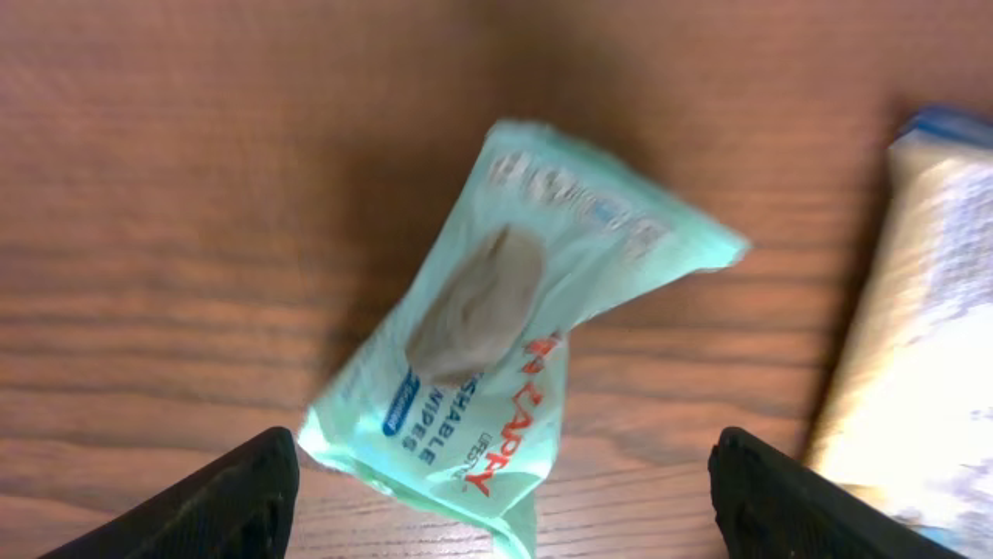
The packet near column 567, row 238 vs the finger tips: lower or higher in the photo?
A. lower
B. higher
B

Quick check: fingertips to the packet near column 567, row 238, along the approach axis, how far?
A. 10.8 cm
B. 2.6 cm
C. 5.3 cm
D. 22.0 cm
C

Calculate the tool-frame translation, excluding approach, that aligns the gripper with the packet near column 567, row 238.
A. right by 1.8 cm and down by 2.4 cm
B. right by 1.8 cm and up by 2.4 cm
B

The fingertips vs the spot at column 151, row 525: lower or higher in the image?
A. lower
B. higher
B

